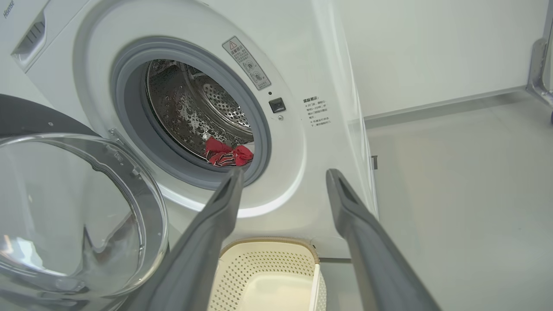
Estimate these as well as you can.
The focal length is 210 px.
- Give the depth of the spot at pixel (486, 148) relative to the camera. [inches] Just the number.
= 25.2
- From this vantage point, how far off is the perforated steel drum at (194, 108)? [inches] Just the number.
= 28.2
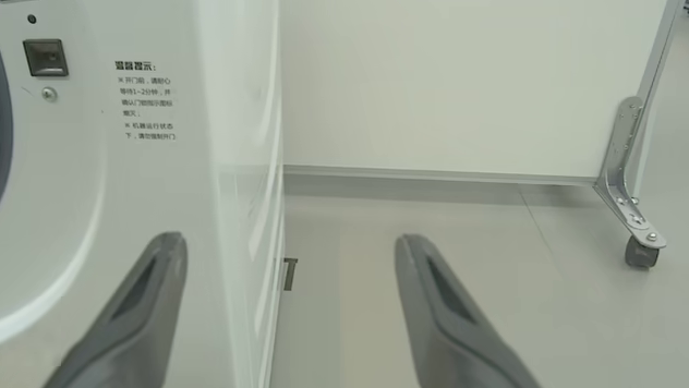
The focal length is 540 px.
- Give the depth of the spot at pixel (41, 62) relative to the camera. [inches] Just the number.
= 10.8
- From this vantage point, how far off is the spot at pixel (651, 197)? [inches] Just the number.
= 43.2
